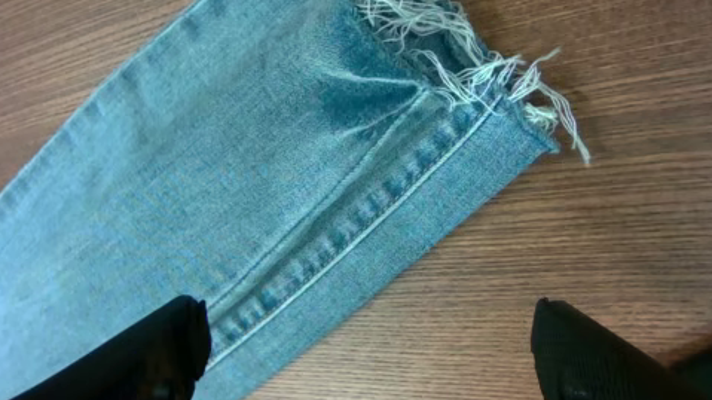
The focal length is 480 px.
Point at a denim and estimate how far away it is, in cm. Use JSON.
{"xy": [303, 133], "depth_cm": 19.7}
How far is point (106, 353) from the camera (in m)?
0.067
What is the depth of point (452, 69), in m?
0.174
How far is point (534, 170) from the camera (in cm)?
16.9
